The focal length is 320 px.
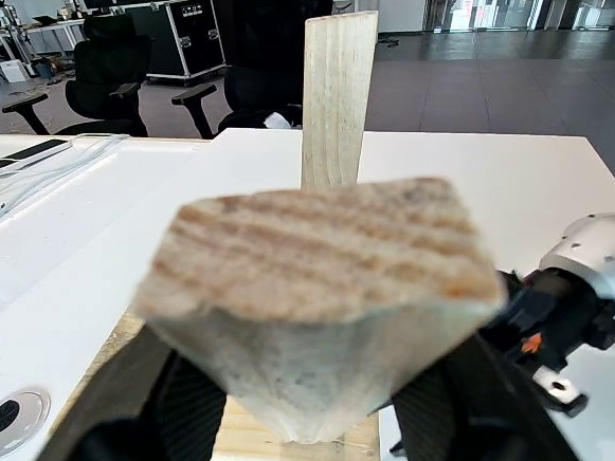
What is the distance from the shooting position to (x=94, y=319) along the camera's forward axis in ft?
0.98

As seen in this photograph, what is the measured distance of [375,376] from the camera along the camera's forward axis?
0.06 metres

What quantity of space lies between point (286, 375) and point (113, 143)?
72.8 cm

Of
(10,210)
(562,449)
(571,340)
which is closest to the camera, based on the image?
(562,449)

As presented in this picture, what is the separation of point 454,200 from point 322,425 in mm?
64

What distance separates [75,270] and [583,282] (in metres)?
0.45

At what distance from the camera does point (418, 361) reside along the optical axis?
57mm

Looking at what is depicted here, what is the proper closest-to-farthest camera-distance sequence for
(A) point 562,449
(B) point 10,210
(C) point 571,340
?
1. (A) point 562,449
2. (C) point 571,340
3. (B) point 10,210

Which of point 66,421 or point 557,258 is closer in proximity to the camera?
point 66,421

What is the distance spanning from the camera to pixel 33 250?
0.39 metres

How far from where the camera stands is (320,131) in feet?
0.43

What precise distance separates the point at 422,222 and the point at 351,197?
1.4 cm

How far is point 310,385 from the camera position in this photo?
0.198 feet

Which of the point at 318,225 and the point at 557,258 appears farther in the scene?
the point at 557,258

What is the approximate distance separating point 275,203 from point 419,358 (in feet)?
0.13

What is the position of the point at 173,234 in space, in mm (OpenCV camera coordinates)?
(-26, 1, 62)

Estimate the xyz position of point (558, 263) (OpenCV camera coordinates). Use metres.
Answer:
(0.157, 0.021, 0.202)

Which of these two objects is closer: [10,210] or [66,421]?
[66,421]

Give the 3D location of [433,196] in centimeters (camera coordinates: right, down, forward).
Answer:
(2.4, -0.6, 6.2)

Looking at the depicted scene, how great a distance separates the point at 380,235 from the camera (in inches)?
2.24

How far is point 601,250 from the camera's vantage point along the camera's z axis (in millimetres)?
198

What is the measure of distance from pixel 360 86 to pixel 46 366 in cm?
32.8

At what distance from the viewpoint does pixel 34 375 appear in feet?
0.84
